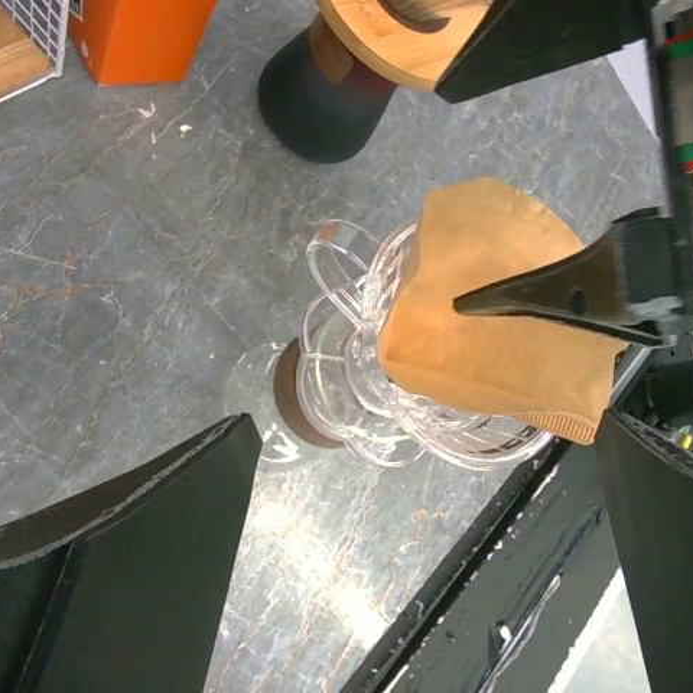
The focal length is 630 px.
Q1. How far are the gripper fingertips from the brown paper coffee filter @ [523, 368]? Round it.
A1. About 8 cm

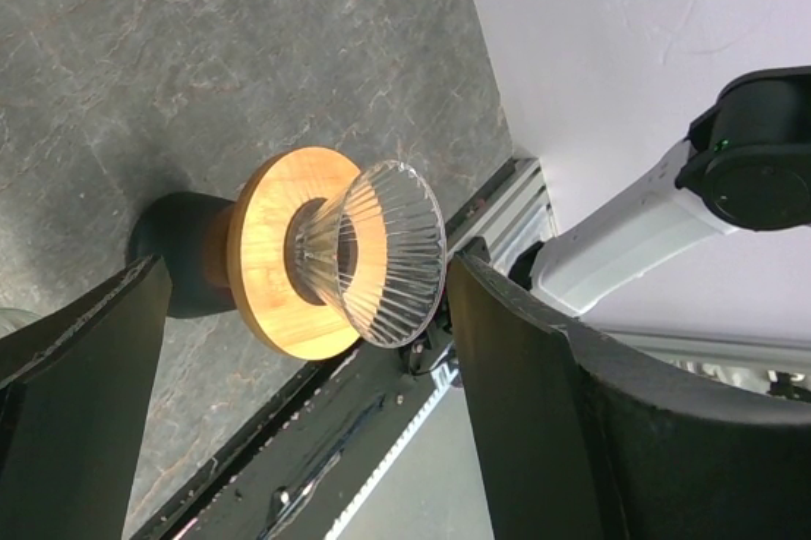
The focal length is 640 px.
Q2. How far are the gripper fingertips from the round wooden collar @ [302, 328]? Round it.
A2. About 20 cm

